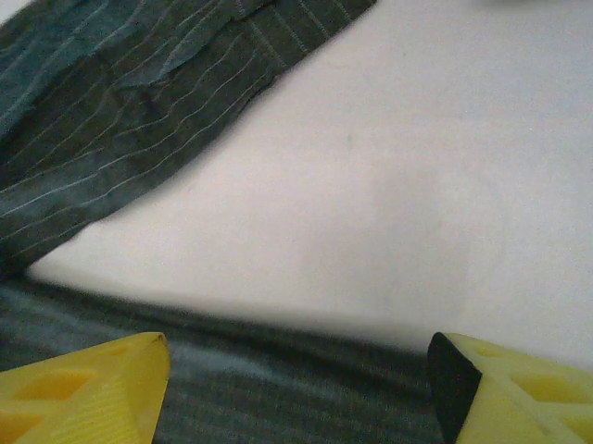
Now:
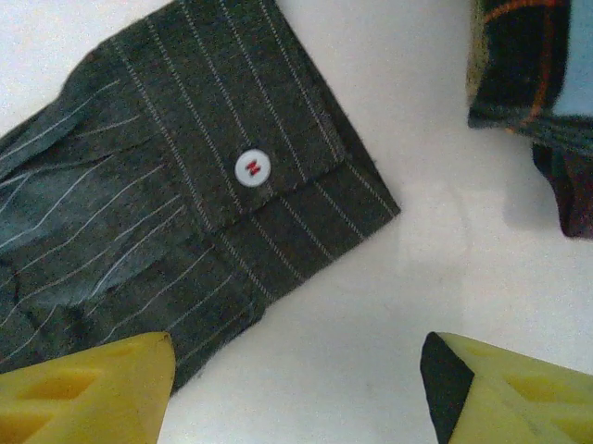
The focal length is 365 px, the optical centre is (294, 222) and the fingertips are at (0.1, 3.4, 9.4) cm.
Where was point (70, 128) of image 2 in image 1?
out of view
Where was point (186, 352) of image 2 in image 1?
[222, 112]
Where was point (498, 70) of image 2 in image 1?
out of view
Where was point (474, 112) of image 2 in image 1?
out of view
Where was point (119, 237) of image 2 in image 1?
[180, 25]
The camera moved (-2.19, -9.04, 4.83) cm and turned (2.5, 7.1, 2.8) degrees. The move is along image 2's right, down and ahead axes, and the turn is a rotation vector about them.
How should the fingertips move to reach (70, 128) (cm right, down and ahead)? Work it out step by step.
Match in image 1: out of view, so can't triangulate
Depth ≈ 11.9 cm
Right of the camera = (x - centre x) * depth / focal length = (70 - 294) * 11.9 / 365 = -7.3 cm
Down from the camera = (y - centre y) * depth / focal length = (128 - 222) * 11.9 / 365 = -3.1 cm
Offset = (right, down, depth) - fingertips = (-7.3, -3.1, 11.9) - (0.1, 3.4, 9.4) = (-7.4, -6.5, 2.5) cm
Between the fingers? no
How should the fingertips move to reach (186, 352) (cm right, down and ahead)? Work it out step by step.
Match in image 1: (222, 112)
Lens distortion: small
With the camera's turn undone = (222, 112) rotated by (-2.5, -7.1, -2.8) degrees = (170, 131)
Disparity in y = 131 - 352 = -221 px
Pixels from centre = 131 - 222 = -91 px
Depth = (focal length * move down - pixels from centre * move ahead) / disparity = (365 * (-9.04) - (-91) * 4.83) / (-221) = (-3299.6 - (-439.53)) / (-221) = -2860.07 / (-221) = 12.9 cm
Right of the camera = (x - centre x) * depth / focal length = (186 - 294) * 12.9 / 365 = -3.8 cm
Down from the camera = (y - centre y) * depth / focal length = (352 - 222) * 12.9 / 365 = 4.6 cm
Offset = (right, down, depth) - fingertips = (-3.8, 4.6, 12.9) - (0.1, 3.4, 9.4) = (-3.9, 1.2, 3.5) cm
Between the fingers? no
